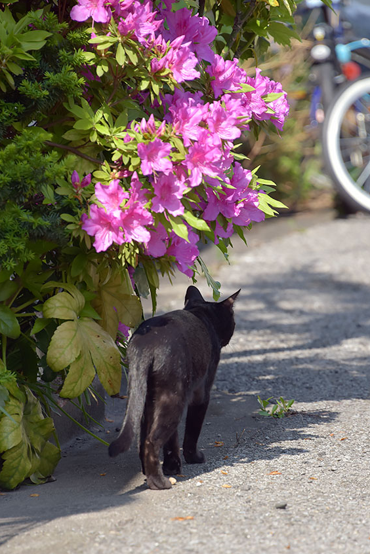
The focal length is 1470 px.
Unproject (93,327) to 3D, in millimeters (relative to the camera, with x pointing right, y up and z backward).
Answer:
(-308, -169, -4941)

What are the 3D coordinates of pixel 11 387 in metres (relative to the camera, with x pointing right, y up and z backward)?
(-0.58, -0.37, -4.93)

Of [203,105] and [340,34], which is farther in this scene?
[340,34]

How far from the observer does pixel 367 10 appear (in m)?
20.2

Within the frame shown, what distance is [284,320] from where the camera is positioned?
10.5 meters

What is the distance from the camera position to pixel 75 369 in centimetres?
474

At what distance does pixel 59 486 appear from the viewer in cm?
508

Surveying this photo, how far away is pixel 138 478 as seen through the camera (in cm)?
520

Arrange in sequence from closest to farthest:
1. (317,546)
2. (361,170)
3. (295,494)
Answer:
(317,546) → (295,494) → (361,170)

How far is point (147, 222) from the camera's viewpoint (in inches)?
171

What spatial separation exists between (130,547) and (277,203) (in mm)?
1544

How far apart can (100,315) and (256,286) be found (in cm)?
707

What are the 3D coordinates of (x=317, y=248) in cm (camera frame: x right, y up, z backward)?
(126, 27, -1403)

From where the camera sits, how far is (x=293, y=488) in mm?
4801

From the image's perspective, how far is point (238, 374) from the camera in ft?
27.0

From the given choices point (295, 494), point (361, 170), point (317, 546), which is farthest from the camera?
point (361, 170)

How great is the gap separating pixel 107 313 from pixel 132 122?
94 centimetres

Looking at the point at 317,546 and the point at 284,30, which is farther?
the point at 284,30

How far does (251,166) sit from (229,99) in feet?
34.4

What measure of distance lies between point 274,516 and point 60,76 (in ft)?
4.94

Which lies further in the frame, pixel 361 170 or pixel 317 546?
pixel 361 170

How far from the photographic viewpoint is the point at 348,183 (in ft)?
45.7

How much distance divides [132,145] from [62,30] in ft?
1.95
